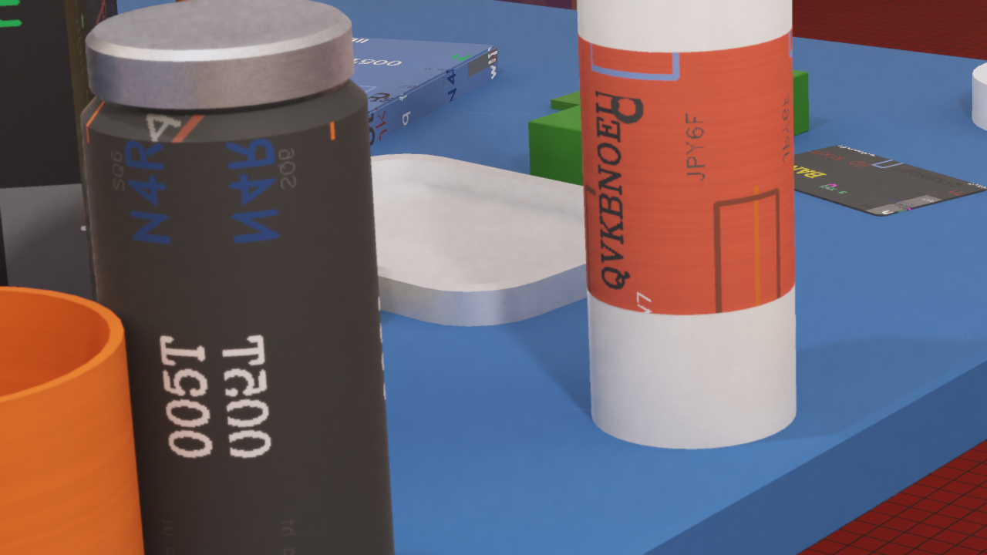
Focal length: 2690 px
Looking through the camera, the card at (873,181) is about 40.0 inches away.
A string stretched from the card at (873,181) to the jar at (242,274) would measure 17.8 inches.
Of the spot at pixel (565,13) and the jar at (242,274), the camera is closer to the jar at (242,274).
